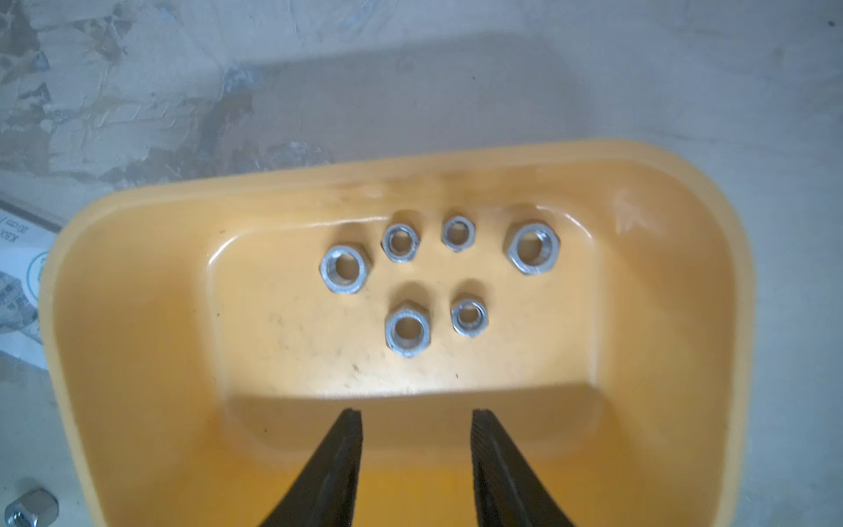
What is the projected distance from the fingertips to the silver nut seen at (x=408, y=344) along the approach direction? I need it in inches.
=> 2.4 inches
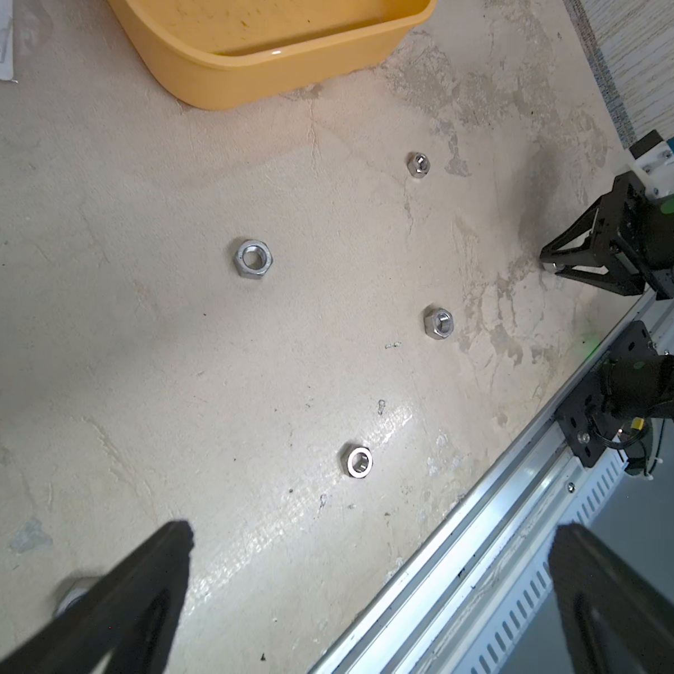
What is the projected distance from the fingertips to the small nut seen at (x=437, y=319) along the approach direction? I need it in inches.
=> 9.7 inches
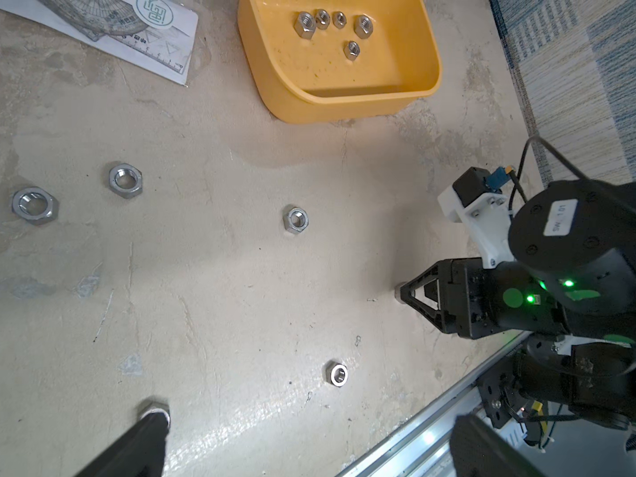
What is the projected distance from the fingertips to the yellow storage box seen at (x=382, y=84) along the approach direction? I need it in inches.
=> 15.8 inches
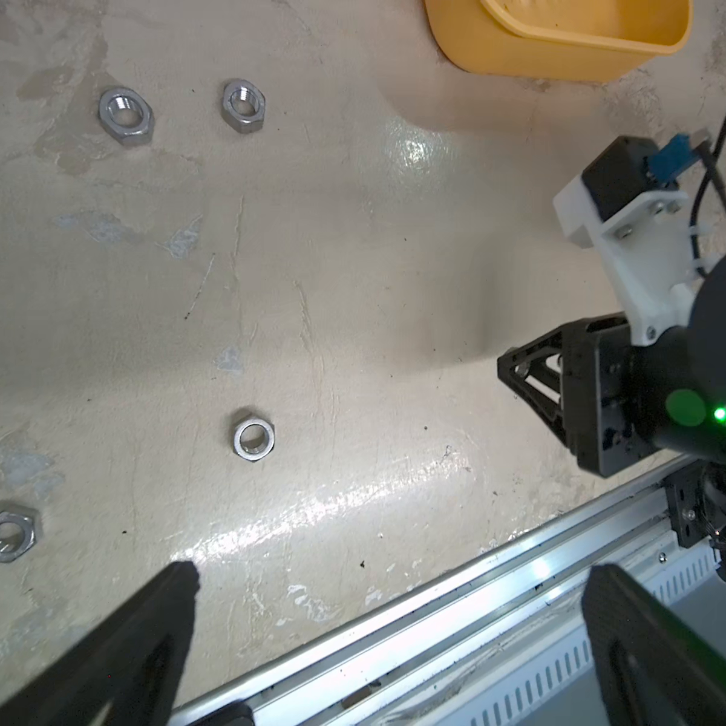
What is the projected distance from the fingertips to the small nut seen at (x=6, y=538) along the approach direction? I need it in inches.
=> 3.0 inches
